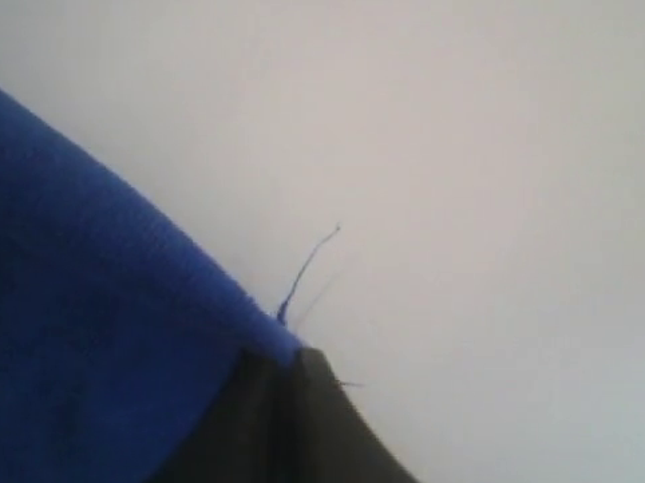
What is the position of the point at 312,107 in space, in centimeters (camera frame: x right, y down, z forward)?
(-0.3, -4.2, 20.8)

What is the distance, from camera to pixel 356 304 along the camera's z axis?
0.191m

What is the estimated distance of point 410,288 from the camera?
199mm

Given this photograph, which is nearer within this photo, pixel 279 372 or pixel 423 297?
pixel 279 372

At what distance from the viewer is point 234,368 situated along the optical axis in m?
0.105

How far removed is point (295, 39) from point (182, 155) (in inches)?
2.33

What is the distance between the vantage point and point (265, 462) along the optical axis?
0.086 m

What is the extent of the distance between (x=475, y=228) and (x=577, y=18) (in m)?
0.111

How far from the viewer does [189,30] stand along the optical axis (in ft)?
0.657

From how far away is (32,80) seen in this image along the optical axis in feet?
0.578

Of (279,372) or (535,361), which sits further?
(535,361)

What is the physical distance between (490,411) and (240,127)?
0.110 m

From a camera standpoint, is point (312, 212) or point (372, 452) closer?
point (372, 452)

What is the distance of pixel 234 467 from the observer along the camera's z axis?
0.078m

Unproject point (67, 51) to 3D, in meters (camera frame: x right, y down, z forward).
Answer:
(-0.072, -0.054, 0.183)

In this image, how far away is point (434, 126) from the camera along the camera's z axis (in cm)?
22.3

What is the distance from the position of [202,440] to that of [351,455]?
19mm

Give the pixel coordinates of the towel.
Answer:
(2, 359)
